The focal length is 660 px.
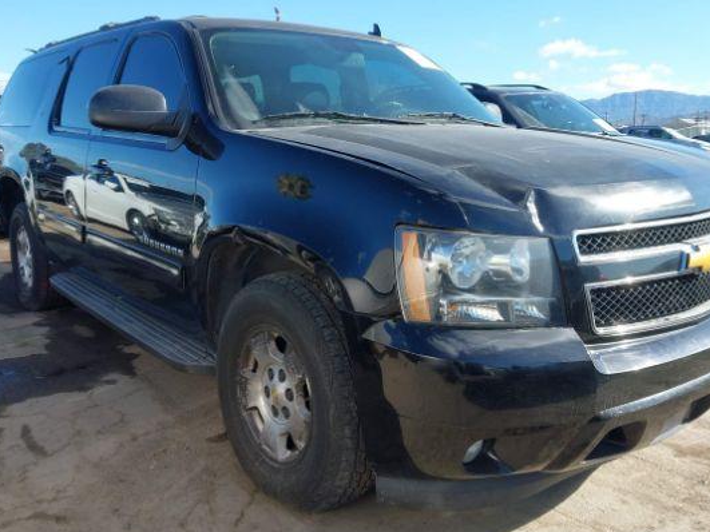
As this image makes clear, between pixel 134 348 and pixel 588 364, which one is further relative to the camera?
pixel 134 348

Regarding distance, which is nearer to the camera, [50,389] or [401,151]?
[401,151]

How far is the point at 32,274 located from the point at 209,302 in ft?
9.76

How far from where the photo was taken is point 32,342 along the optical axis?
462 centimetres

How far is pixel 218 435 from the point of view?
3.19 m

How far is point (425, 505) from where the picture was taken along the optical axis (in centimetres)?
202

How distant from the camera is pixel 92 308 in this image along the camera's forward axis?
385 cm

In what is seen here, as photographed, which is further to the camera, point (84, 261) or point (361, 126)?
point (84, 261)

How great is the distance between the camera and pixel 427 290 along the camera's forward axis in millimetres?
1934

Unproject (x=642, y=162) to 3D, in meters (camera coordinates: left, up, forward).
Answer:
(-1.08, 0.39, 2.44)

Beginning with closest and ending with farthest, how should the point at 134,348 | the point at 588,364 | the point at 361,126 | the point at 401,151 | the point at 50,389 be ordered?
the point at 588,364, the point at 401,151, the point at 361,126, the point at 50,389, the point at 134,348

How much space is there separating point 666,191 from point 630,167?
0.54ft

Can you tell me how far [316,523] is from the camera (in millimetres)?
2466

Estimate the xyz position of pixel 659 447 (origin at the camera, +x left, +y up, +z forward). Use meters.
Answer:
(-1.41, -0.84, 3.04)

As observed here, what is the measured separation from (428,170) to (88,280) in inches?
114

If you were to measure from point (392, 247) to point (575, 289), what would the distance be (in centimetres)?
56

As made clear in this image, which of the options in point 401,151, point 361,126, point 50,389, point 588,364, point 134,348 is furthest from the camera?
point 134,348

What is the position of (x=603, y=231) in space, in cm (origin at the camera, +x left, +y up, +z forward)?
(-77, 11, 203)

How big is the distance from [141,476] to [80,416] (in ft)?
2.61

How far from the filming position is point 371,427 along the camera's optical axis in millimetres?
2055

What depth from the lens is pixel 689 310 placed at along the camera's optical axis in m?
2.26

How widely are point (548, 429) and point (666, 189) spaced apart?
96 centimetres

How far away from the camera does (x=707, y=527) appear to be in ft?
8.03
